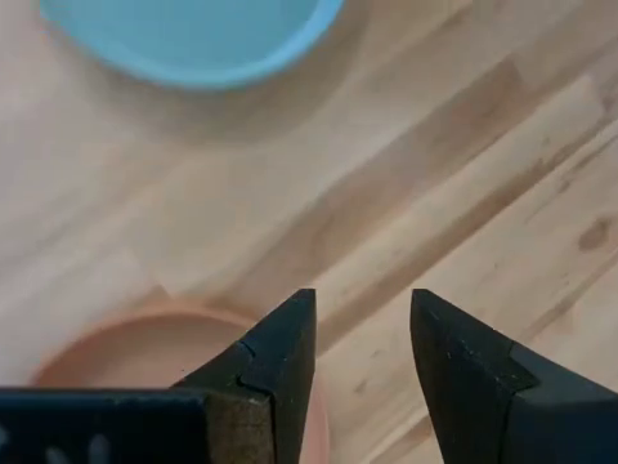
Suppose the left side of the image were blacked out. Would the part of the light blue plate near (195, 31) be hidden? yes
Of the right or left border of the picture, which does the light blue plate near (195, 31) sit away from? right
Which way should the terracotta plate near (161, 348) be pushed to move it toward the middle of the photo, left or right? right
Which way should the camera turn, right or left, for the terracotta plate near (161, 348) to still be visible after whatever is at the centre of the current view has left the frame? left
